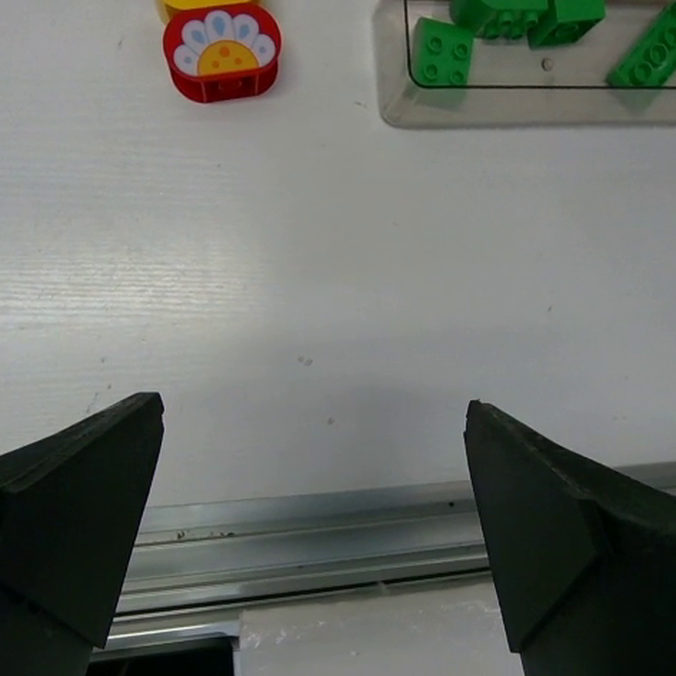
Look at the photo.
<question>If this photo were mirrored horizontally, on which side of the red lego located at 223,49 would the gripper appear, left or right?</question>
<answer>left</answer>
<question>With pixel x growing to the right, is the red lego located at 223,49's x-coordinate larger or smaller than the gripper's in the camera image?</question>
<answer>smaller</answer>
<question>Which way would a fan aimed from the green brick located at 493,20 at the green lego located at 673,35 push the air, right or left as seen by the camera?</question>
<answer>right</answer>
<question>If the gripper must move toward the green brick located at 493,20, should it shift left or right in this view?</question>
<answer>right</answer>
